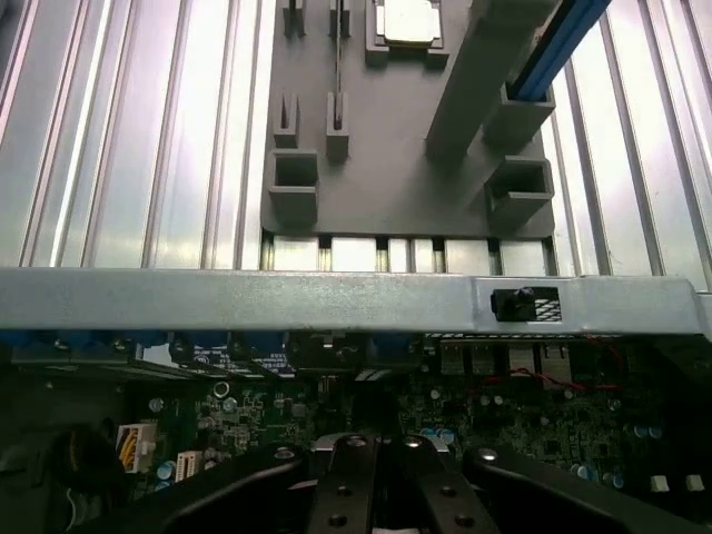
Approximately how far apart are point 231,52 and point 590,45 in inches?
11.92

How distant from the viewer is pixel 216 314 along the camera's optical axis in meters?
0.115

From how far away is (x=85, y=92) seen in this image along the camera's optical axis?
33.1cm

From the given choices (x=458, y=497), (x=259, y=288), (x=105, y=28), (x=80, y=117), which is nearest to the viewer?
(x=458, y=497)

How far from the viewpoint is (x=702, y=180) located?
33.7cm

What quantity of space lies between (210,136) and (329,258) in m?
0.131

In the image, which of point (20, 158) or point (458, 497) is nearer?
point (458, 497)

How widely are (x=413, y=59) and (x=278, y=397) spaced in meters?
0.275

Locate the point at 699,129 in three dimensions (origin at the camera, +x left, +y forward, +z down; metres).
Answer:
(-0.279, 0.351, -0.116)

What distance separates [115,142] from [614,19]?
1.411 feet

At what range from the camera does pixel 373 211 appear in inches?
12.12

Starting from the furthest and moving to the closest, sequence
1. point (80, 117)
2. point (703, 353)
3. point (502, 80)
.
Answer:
1. point (80, 117)
2. point (502, 80)
3. point (703, 353)

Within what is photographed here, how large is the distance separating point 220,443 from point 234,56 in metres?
0.289

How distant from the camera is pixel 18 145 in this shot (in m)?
0.315

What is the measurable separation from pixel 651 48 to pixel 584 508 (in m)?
0.434

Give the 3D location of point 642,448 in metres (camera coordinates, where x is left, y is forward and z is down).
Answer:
(-0.169, 0.255, 0.104)

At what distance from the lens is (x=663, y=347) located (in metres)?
0.220

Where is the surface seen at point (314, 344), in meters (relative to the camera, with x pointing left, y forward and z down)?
(0.014, 0.155, 0.025)

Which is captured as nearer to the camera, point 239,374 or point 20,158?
point 239,374

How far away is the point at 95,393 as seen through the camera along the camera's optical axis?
0.217 meters

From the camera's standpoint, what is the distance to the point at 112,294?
0.115m

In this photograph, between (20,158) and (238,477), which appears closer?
(238,477)

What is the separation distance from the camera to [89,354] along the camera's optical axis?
15.0cm
